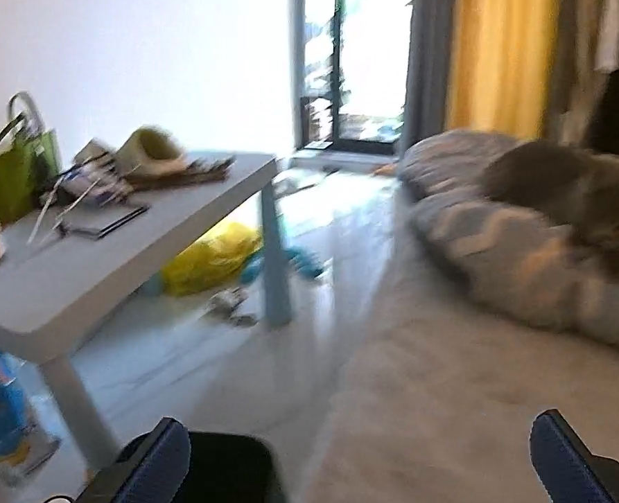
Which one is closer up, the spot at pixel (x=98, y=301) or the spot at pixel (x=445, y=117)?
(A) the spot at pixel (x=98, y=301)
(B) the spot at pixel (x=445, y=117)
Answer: A
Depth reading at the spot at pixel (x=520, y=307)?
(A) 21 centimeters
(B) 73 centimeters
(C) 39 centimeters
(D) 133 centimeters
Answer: C
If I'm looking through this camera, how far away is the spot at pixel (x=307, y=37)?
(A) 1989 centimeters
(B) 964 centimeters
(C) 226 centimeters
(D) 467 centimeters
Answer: C
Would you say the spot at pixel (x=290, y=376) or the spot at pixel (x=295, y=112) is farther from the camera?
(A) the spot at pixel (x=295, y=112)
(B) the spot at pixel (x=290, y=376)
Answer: A
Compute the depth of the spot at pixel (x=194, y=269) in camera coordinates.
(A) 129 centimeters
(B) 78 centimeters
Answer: A
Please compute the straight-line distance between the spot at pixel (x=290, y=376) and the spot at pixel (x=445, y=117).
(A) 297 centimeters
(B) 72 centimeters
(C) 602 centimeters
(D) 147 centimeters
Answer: D
